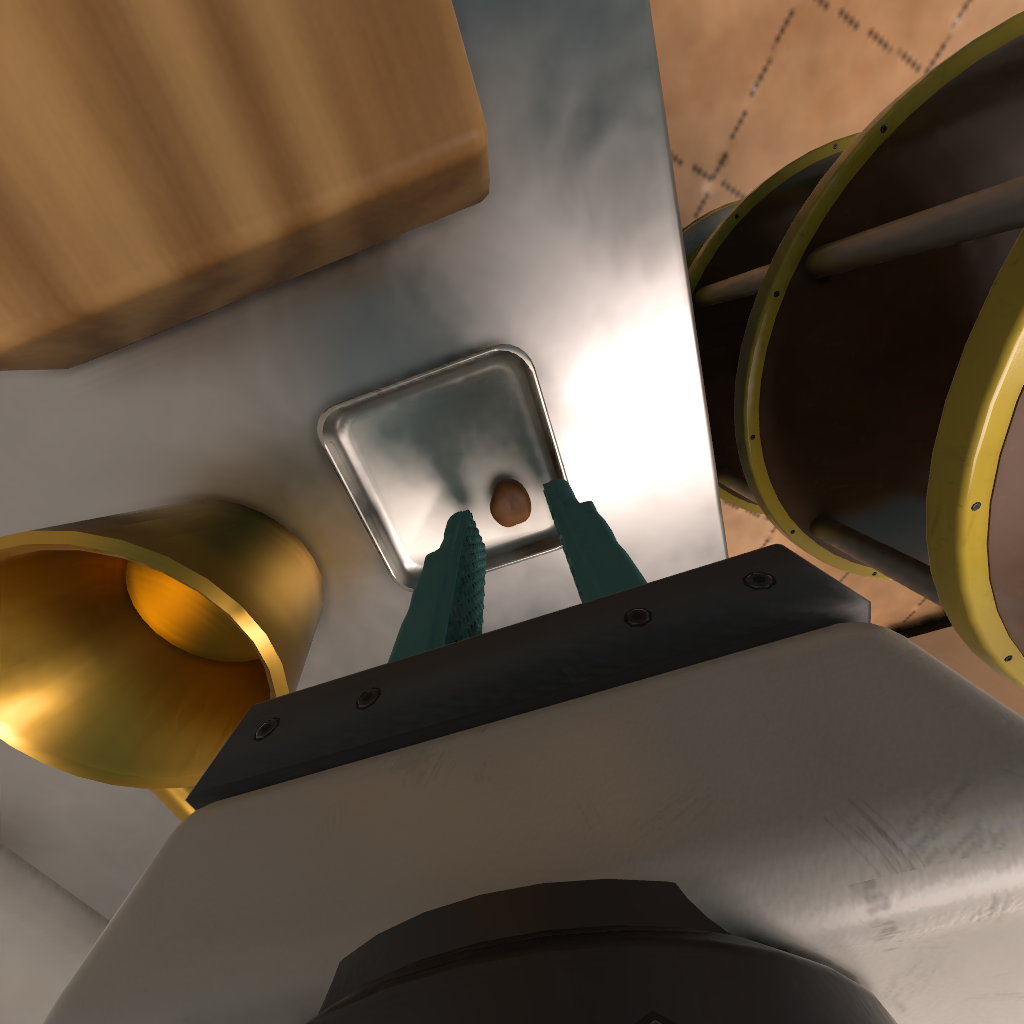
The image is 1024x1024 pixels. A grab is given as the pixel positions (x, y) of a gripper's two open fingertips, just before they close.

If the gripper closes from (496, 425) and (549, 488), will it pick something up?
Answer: No

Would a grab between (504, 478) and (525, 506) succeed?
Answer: No

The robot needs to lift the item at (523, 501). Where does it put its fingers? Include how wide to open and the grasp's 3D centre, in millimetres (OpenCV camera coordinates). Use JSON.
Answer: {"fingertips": [[470, 499], [547, 492]], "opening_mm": 43, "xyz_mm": [-2, -9, 216]}

